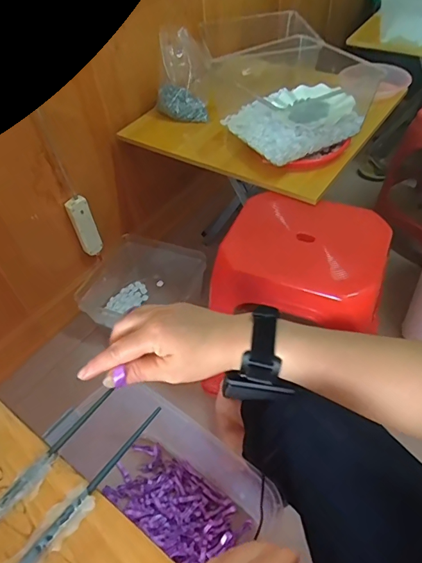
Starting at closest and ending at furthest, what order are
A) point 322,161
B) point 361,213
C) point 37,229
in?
point 361,213
point 322,161
point 37,229

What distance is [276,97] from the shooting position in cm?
105.7

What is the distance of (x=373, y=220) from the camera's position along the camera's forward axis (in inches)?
34.15

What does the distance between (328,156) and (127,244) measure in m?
0.71

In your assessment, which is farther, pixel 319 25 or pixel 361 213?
pixel 319 25

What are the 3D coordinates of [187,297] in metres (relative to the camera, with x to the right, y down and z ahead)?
(-0.075, 0.053, 1.348)

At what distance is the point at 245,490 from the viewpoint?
977 millimetres

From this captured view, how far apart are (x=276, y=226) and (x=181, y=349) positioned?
0.52 metres

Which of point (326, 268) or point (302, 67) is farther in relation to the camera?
point (302, 67)

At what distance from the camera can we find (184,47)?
1114mm

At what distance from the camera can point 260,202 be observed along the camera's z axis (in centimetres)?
86.4

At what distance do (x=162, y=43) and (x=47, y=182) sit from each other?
1.532 ft

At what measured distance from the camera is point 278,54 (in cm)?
112.2

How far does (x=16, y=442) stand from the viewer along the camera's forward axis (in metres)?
0.37

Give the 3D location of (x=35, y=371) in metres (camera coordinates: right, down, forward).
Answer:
(-0.542, 0.278, 1.297)

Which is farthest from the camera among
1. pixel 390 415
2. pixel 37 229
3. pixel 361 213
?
pixel 37 229

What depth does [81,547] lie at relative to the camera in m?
0.31

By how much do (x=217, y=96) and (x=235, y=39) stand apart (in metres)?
0.58

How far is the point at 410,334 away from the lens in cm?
115.2

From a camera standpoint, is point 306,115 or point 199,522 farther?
point 306,115

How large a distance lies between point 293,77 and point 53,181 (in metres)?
0.71

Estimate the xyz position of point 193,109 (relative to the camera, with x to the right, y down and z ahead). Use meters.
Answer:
(-0.049, -0.483, 1.177)

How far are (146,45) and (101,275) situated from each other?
66.3 centimetres
